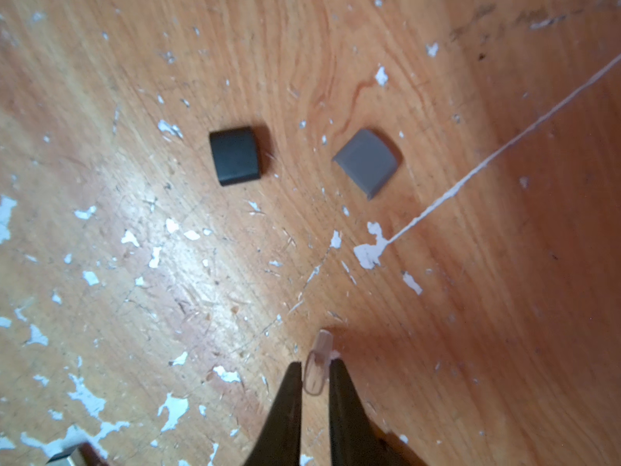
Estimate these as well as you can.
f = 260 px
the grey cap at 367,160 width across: 0.02 metres
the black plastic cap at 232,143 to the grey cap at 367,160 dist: 0.05 metres
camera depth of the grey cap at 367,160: 0.09 metres
